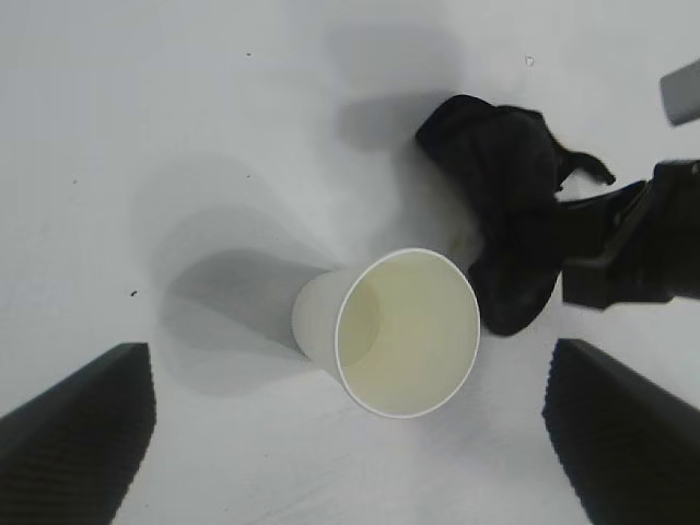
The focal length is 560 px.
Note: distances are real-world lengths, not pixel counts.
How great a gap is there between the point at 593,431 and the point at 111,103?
0.817ft

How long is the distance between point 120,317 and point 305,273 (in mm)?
94

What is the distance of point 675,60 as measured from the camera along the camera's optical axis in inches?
17.56

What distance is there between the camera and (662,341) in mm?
429

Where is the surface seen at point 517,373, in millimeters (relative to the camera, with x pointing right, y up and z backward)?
(105, -82, -370)

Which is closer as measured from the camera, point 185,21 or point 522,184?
point 185,21

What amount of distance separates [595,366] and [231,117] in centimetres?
23.4

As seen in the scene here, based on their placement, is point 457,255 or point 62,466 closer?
point 62,466

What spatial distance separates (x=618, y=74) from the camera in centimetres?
42.0

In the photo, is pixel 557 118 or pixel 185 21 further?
pixel 557 118

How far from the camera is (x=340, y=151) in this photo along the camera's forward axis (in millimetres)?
320

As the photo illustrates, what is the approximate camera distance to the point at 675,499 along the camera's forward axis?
81 mm

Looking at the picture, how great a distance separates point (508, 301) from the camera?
0.34 m

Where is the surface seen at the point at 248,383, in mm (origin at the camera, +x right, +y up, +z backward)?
(-55, -69, -290)

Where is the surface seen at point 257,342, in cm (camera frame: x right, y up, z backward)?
(-5.1, -4.9, -29.3)

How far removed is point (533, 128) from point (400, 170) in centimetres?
8.3

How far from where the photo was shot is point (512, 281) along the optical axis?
1.103 ft

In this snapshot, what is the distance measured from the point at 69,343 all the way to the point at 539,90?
324mm

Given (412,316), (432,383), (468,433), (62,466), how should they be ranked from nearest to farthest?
(62,466), (432,383), (412,316), (468,433)

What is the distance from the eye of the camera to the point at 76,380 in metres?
0.10

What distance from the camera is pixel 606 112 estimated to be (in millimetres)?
413

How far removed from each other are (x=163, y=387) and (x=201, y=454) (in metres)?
0.04

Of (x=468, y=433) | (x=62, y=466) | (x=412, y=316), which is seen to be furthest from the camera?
(x=468, y=433)
